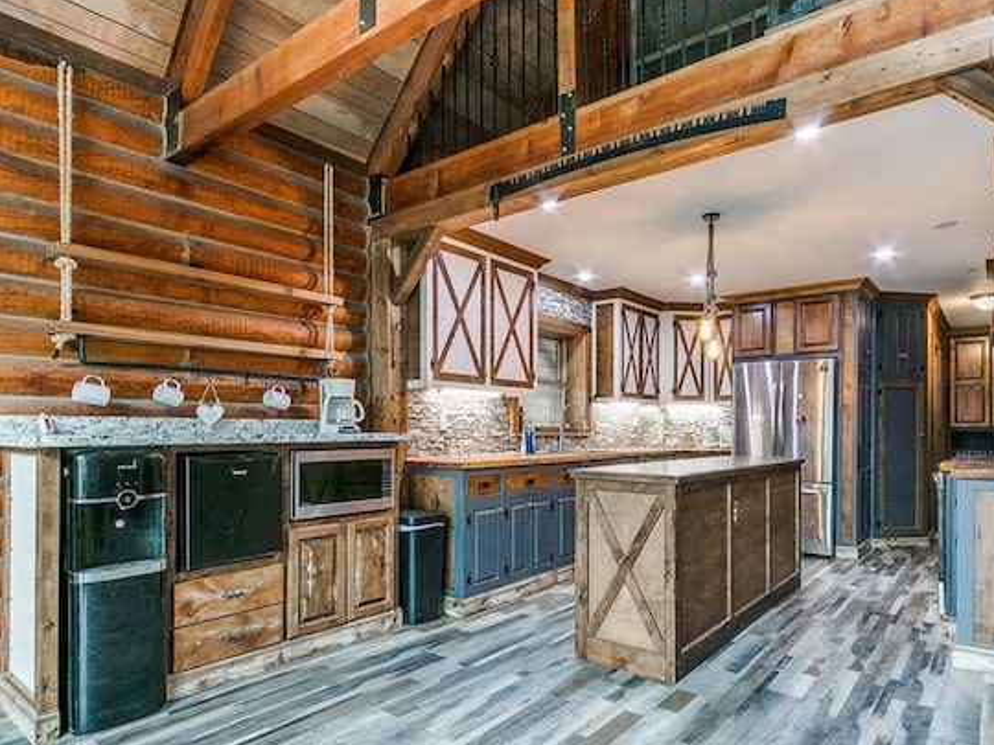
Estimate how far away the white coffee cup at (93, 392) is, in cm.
300.6
